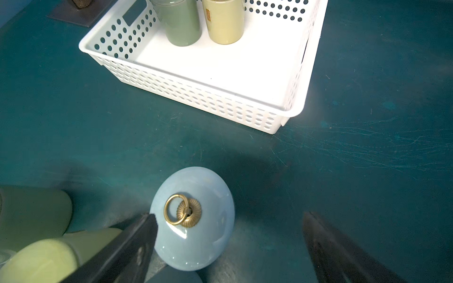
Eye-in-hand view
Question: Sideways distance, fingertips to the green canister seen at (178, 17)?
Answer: Left 9 cm

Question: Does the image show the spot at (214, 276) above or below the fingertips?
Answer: Below

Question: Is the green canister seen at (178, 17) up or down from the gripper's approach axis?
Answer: Up

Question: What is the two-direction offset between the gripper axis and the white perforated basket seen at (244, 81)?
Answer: Right 3 cm, then up 4 cm

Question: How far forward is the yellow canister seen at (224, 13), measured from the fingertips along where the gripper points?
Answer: 28 cm

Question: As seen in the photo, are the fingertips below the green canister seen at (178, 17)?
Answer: Yes

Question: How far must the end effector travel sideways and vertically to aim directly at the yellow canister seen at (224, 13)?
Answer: Left 1 cm, then up 14 cm

